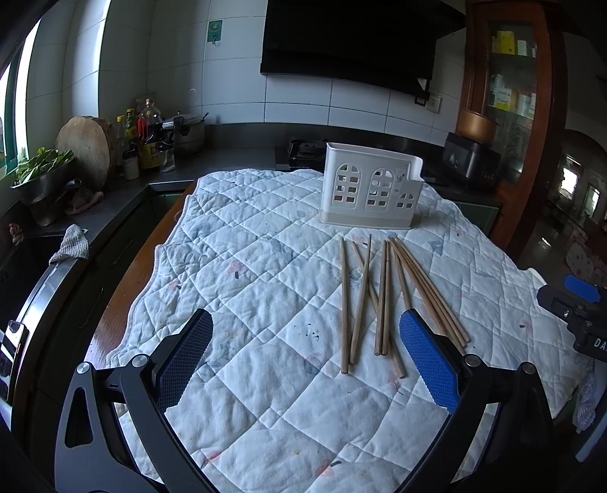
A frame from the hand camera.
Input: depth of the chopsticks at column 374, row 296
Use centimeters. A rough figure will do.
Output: It's 29 cm away.
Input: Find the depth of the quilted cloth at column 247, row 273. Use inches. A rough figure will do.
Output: Close to 12 in.
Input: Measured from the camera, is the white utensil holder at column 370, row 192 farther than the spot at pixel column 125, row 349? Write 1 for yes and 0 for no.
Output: 1
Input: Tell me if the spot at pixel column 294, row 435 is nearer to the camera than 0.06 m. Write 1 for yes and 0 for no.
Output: 0
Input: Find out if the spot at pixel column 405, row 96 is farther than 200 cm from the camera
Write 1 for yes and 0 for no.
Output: 0
